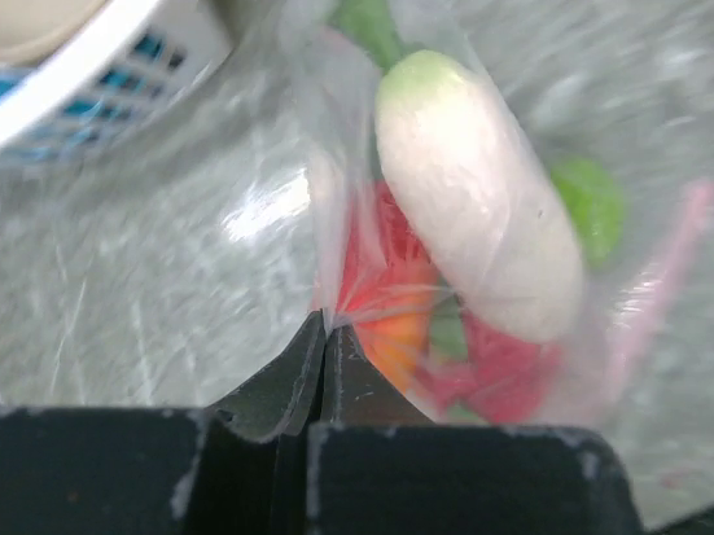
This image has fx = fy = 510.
**Question:** At what distance from the camera does the surface at 693,93 appear?
**Answer:** 32.0 centimeters, roughly.

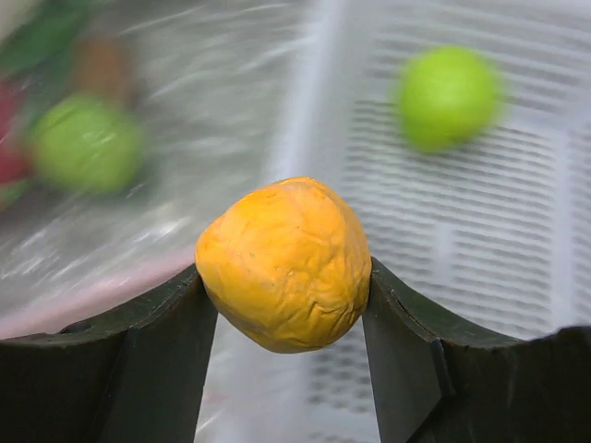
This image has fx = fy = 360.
**Question:** At what distance from the camera does the surface at 56,189 appear?
**Answer:** 29.4 centimeters, roughly.

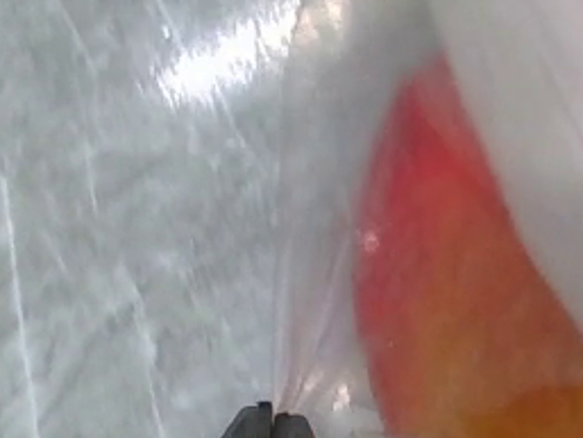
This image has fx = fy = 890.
**Question:** At what distance from the camera does the surface at 207,275 appear?
**Answer:** 23.4 centimeters, roughly.

